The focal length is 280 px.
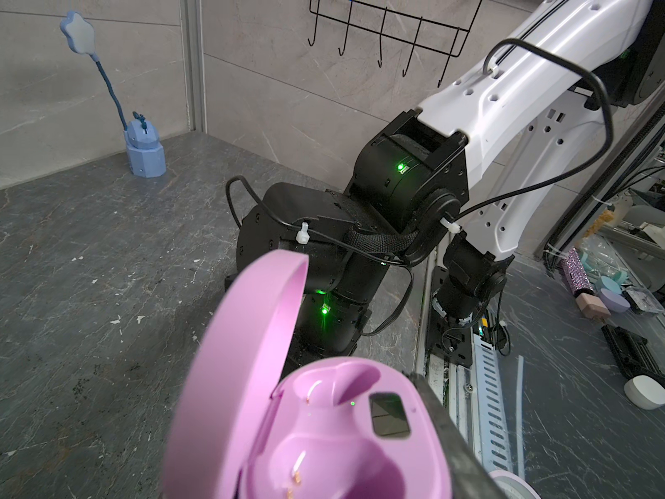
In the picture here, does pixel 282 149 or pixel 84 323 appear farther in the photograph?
pixel 282 149

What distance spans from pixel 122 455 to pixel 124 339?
0.119 meters

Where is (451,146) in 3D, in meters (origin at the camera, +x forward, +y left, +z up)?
(0.183, -0.082, 0.066)

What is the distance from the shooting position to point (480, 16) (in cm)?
49.8

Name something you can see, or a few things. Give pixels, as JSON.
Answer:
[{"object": "open lilac charging case", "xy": [339, 436]}]

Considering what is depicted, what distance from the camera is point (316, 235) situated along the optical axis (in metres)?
0.168

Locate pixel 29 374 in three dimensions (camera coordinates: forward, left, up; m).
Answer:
(0.308, 0.304, -0.117)

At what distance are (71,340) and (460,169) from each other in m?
0.437

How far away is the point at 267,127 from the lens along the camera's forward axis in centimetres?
79.3

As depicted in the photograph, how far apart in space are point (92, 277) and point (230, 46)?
610 mm

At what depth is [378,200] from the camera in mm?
213

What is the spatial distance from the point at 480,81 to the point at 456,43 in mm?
446

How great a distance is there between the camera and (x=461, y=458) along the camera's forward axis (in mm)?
59

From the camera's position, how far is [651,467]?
0.360 meters

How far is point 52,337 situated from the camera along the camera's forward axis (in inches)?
13.26

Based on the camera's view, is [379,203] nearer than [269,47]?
Yes

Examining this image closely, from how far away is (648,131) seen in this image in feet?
1.558
